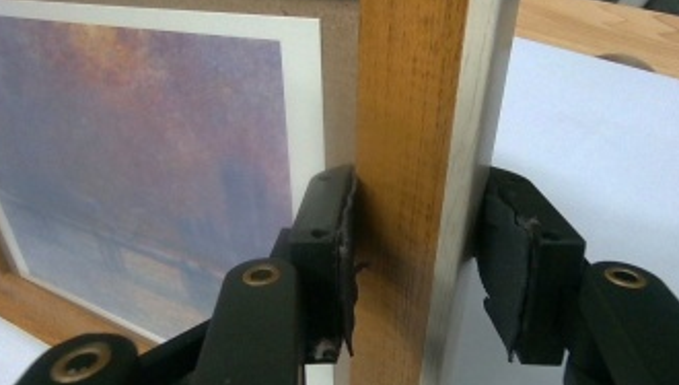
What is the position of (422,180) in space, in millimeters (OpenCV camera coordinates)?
(16, -2, 83)

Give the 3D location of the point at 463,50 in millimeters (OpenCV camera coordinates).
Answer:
(20, -23, 72)

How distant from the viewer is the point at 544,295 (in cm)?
7.3

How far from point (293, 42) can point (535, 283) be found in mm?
69

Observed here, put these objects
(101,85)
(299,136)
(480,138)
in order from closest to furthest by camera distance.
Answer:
1. (480,138)
2. (299,136)
3. (101,85)

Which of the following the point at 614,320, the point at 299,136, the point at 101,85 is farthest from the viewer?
the point at 101,85

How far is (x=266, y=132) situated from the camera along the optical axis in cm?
12.4

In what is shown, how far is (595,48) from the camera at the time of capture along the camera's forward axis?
31.3 centimetres

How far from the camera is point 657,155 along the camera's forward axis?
22.5cm

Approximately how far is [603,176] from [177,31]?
0.213 meters

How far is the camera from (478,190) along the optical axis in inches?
3.48

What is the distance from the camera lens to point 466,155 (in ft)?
0.259

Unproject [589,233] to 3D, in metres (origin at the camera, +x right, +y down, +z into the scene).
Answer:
(0.121, 0.020, 0.208)

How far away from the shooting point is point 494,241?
0.286ft

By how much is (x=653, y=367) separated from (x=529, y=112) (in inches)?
9.36

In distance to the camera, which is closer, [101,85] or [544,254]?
[544,254]

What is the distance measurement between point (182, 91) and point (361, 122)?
73mm

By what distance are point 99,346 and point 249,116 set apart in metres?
0.076

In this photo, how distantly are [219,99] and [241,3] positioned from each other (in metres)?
0.034

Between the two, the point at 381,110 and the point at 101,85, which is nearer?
the point at 381,110

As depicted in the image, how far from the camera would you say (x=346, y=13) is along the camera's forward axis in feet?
0.289

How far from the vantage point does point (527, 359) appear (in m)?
0.078

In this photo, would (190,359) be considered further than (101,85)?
No
